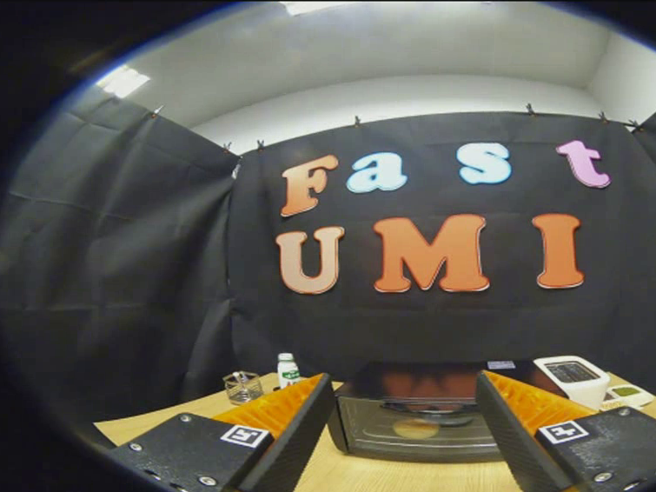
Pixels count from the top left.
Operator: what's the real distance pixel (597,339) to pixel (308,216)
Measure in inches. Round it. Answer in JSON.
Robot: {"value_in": 46}
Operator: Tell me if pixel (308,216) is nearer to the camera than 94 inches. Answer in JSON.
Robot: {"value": true}
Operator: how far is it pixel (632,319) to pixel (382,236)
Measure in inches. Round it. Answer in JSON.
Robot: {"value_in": 38}
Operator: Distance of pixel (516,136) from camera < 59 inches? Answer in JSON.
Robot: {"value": true}
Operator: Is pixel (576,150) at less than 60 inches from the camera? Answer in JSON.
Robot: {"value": true}
